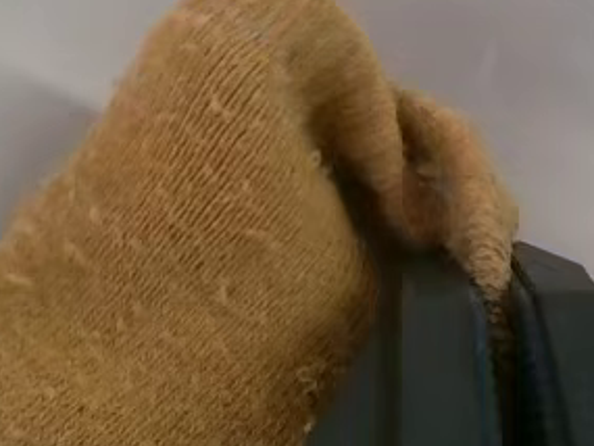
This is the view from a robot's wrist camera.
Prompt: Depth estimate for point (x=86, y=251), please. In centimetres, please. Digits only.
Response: 8.5

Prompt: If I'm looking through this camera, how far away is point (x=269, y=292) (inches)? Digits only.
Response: 3.5

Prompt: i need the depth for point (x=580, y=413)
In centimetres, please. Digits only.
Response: 6.3

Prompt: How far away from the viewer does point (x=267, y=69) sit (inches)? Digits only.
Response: 3.3

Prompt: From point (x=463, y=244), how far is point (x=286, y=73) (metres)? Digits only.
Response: 0.026

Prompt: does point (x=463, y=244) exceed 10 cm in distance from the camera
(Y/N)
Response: N

